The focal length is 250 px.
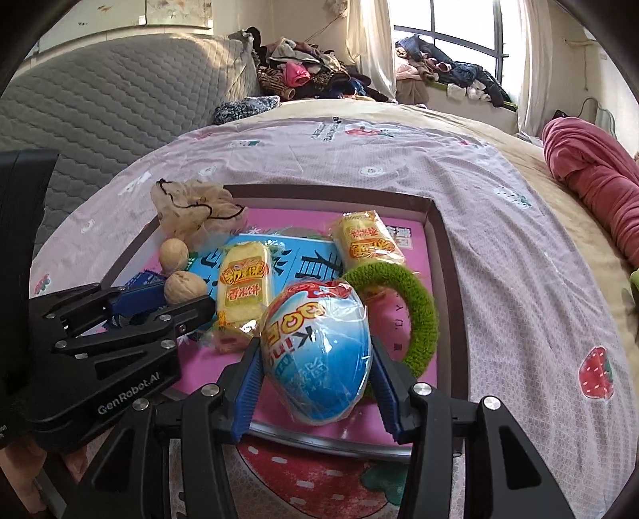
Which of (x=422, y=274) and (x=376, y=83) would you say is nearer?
(x=422, y=274)

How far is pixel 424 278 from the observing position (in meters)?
0.185

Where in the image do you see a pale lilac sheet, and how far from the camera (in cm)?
(399,159), 34.1 cm

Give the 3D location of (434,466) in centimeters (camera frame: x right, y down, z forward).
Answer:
(2.9, 4.6, 4.2)

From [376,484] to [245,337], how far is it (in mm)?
117

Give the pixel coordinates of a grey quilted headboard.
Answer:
(119, 88)

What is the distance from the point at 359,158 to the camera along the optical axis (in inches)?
13.76

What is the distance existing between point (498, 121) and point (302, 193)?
9.120 ft

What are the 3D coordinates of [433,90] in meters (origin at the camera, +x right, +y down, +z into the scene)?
(1.130, -1.837, 1.653)

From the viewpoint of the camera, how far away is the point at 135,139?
1.771ft

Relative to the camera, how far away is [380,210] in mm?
241

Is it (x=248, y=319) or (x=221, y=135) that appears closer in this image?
(x=248, y=319)

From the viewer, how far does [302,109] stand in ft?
2.928

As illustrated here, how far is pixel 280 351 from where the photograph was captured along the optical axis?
89 millimetres

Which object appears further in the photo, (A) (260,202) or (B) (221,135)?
(B) (221,135)

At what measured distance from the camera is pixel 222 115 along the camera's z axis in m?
0.856

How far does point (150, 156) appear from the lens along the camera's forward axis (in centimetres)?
49.3

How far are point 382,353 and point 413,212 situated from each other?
0.607 ft

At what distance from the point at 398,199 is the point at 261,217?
0.147 meters
